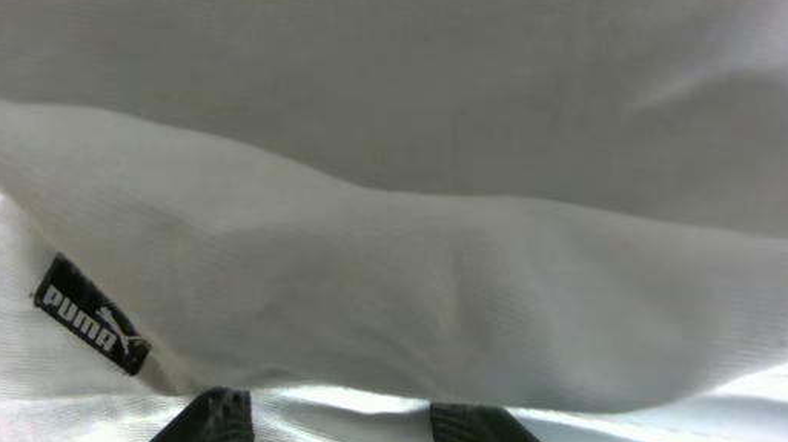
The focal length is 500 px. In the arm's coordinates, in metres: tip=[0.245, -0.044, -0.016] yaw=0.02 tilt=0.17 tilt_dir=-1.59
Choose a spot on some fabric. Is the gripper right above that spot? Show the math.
Fabric: pixel (486, 212)
Going straight down, the gripper lands at: (336, 385)
Error right in the picture ~ 0.027 m
Error up in the picture ~ 0.032 m
Picture right, in the arm's axes = (cos(yaw), sin(yaw)) = (cos(0.02), sin(0.02)) = (1.000, 0.020)
Picture up, in the arm's axes = (-sin(yaw), cos(yaw)) = (-0.020, 1.000)
Move = error right * picture right + error up * picture up = 0.027 * (1.000, 0.020) + 0.032 * (-0.020, 1.000) = (0.026, 0.033) m
Goal = tip + move = (0.245, -0.044) + (0.026, 0.033) = (0.271, -0.011) m
Distance to move = sqrt(0.026**2 + 0.033**2) = 0.042 m
Lined up (within 0.02 m)? 0.042 >= 0.02, so no
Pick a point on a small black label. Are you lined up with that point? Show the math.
Small black label: pixel (69, 298)
Going straight down, the gripper lands at: (336, 385)
Error right in the picture ~ -0.053 m
Error up in the picture ~ 0.012 m
Picture right, in the arm's axes = (cos(yaw), sin(yaw)) = (cos(0.02), sin(0.02)) = (1.000, 0.020)
Picture up, in the arm's axes = (-sin(yaw), cos(yaw)) = (-0.020, 1.000)
Move = error right * picture right + error up * picture up = -0.053 * (1.000, 0.020) + 0.012 * (-0.020, 1.000) = (-0.053, 0.011) m
Goal = tip + move = (0.245, -0.044) + (-0.053, 0.011) = (0.192, -0.033) m
Distance to move = sqrt((-0.053)**2 + 0.011**2) = 0.054 m
Lined up (within 0.02 m)? 0.054 >= 0.02, so no
